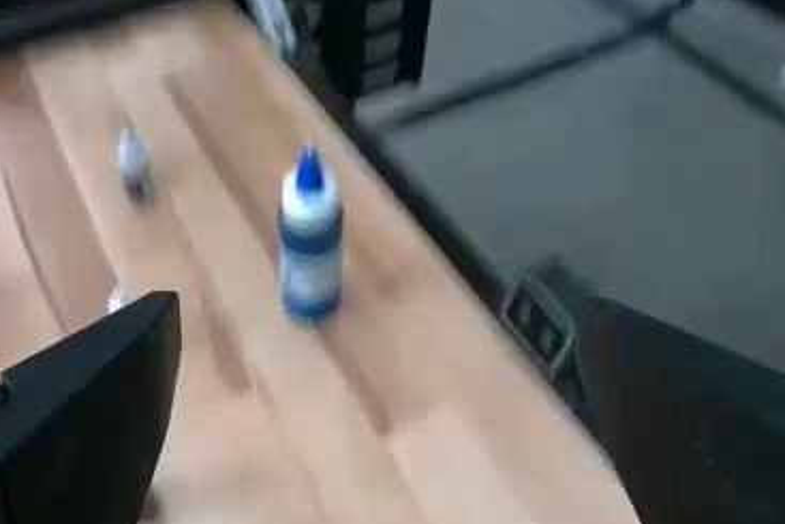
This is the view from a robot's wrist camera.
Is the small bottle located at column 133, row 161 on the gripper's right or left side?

left

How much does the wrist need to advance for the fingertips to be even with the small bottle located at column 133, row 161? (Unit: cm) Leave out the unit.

32.5

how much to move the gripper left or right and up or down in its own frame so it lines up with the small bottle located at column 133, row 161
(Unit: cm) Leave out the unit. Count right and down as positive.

(-13.6, 6.4)

